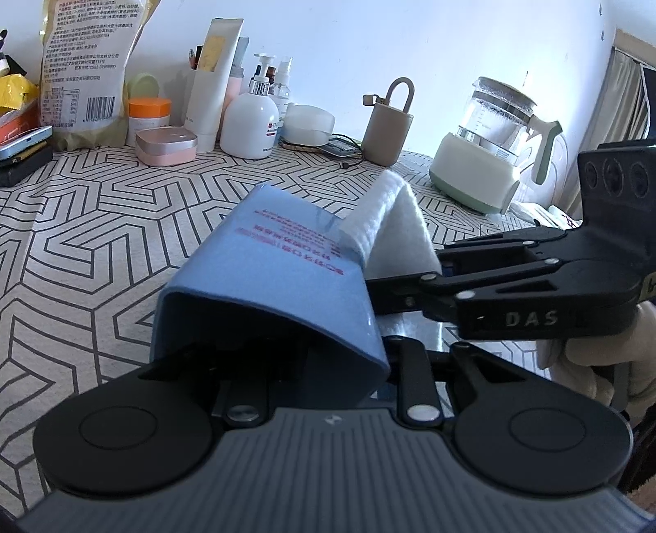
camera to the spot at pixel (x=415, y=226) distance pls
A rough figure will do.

15 centimetres

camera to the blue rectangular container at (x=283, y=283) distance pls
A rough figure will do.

9 centimetres

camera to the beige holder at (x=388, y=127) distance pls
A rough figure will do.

51 centimetres

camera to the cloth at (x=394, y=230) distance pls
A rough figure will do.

14 centimetres

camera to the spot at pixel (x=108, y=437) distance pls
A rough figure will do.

4 centimetres

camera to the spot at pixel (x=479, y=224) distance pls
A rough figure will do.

45 centimetres

